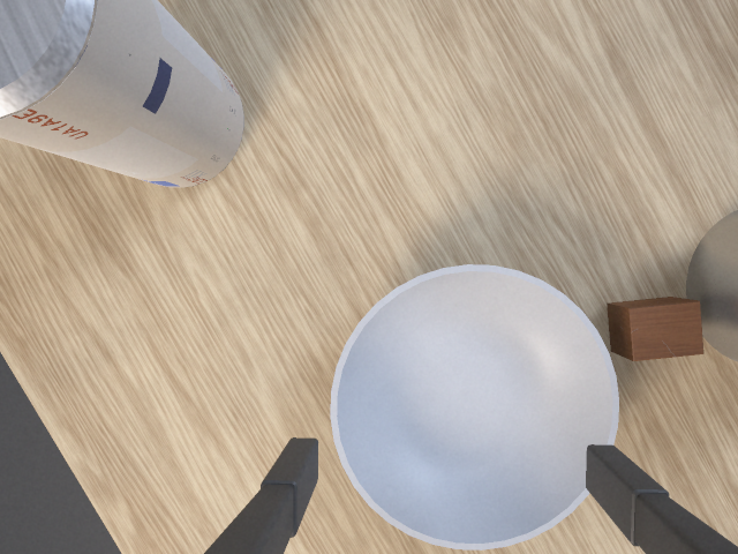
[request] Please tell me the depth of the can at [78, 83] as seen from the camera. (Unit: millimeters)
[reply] 128
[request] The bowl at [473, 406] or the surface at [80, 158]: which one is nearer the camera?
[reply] surface at [80, 158]
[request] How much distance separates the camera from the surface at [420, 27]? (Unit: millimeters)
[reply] 232
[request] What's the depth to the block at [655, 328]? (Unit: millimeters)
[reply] 208
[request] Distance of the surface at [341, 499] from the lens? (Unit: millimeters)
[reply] 244
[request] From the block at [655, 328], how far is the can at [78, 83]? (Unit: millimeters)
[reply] 234
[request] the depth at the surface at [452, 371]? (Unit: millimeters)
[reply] 234
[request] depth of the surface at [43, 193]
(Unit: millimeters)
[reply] 247
